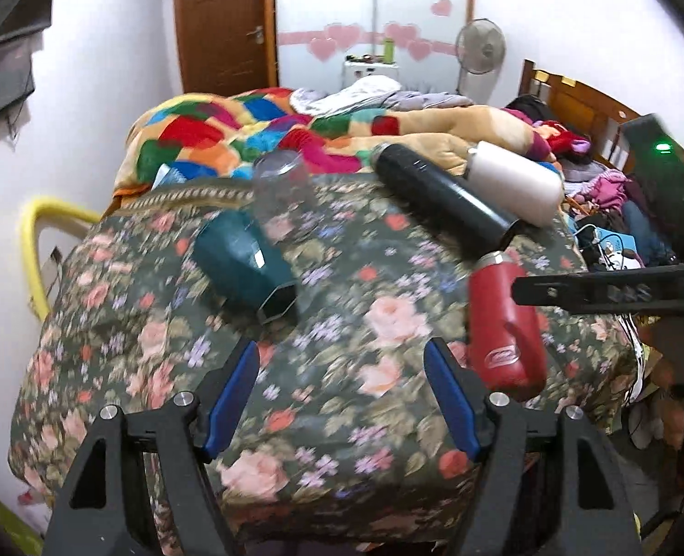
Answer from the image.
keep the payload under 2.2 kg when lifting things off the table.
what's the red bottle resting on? the dark floral cloth
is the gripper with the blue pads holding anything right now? no, its jaws are open and there's nothing between them.
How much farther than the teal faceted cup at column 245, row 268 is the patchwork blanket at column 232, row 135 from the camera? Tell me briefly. About 44.9 centimeters.
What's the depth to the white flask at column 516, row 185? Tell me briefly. Estimated at 29.4 centimeters.
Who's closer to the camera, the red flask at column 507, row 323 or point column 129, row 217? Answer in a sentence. The closer one is the red flask at column 507, row 323.
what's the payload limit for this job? 2.2 kg
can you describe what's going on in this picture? a few bottle-like containers and cups are lying or standing on a surface covered with a flowery cloth, with robot gripper jaws in the foreground. behind it there's a bed with a colourful blanket, plus a fan and a brown door at the back of the room.
